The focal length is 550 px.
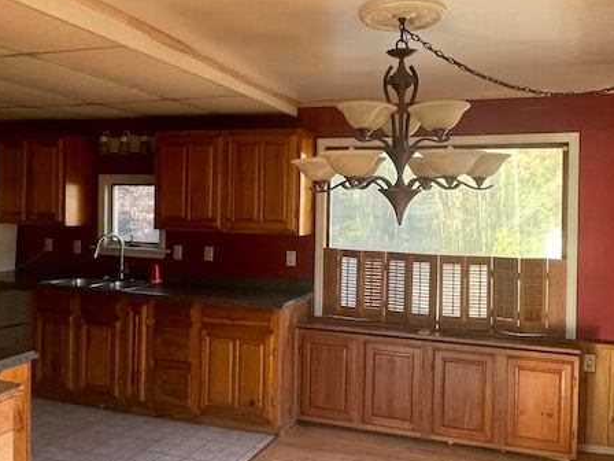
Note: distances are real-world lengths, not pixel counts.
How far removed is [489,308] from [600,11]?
85.7 inches

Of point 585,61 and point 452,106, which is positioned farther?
point 585,61

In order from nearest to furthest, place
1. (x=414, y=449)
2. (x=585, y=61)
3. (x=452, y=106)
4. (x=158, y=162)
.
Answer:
(x=452, y=106) < (x=585, y=61) < (x=414, y=449) < (x=158, y=162)

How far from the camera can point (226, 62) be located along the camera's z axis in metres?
3.05

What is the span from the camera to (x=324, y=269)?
421 centimetres

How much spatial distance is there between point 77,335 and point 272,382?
1.56 metres

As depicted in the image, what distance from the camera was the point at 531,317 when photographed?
3.69m

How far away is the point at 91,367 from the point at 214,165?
1.76 metres

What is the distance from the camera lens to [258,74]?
339 cm

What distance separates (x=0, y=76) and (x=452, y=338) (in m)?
3.13

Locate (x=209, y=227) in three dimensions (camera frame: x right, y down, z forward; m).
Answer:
(-0.73, -0.03, 4.15)

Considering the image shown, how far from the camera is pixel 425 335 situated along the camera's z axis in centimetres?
370

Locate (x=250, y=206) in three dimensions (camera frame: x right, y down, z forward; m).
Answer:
(-0.41, -0.18, 4.04)

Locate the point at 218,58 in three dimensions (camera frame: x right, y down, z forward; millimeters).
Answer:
(-479, -936, 2965)

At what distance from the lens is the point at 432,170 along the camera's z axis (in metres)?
2.04

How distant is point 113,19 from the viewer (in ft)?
7.32

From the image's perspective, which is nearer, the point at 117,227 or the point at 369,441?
the point at 369,441

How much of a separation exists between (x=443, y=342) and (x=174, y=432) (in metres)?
1.90

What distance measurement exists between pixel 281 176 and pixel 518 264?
1752 millimetres

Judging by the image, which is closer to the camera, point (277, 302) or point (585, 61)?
point (585, 61)

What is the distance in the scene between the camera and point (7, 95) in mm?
3656

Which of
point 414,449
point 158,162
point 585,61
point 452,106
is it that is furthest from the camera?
point 158,162

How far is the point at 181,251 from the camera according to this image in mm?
4609
